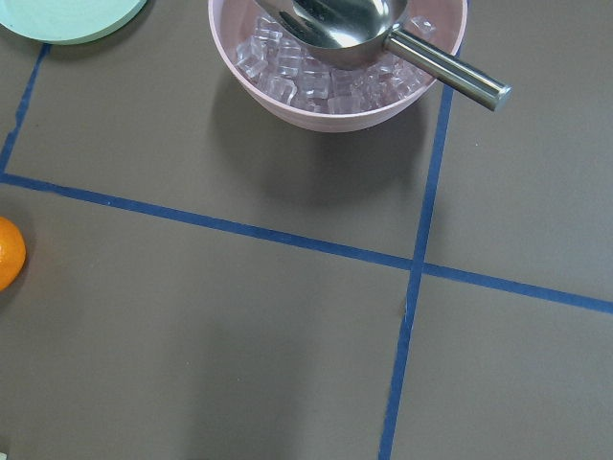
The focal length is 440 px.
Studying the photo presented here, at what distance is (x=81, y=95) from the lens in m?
0.43

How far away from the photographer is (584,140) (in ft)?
1.36

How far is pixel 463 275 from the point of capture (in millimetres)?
391

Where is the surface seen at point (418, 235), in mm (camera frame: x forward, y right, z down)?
(398, 99, 6)

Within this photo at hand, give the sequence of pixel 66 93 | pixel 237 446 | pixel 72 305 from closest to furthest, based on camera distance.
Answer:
pixel 237 446
pixel 72 305
pixel 66 93

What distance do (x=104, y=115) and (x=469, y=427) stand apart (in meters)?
0.43

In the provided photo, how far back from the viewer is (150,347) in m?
0.38

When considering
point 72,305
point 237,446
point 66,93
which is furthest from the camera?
point 66,93

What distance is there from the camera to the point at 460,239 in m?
0.40

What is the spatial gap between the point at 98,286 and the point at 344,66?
0.932ft

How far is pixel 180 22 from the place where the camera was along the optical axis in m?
0.45

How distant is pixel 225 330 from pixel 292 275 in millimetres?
75

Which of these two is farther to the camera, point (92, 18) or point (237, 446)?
point (92, 18)

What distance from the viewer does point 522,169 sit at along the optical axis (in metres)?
0.41

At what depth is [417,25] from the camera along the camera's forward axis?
0.38m

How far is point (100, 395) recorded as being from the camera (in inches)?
14.85

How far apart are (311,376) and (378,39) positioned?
273mm

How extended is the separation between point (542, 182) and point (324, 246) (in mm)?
209

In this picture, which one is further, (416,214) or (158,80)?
(158,80)

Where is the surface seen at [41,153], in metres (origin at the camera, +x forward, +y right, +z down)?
(0.421, -0.253, -0.071)

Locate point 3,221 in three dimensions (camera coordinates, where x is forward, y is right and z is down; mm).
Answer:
(380, -262, -6)

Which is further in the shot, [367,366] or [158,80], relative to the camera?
[158,80]

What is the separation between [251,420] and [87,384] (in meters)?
0.14
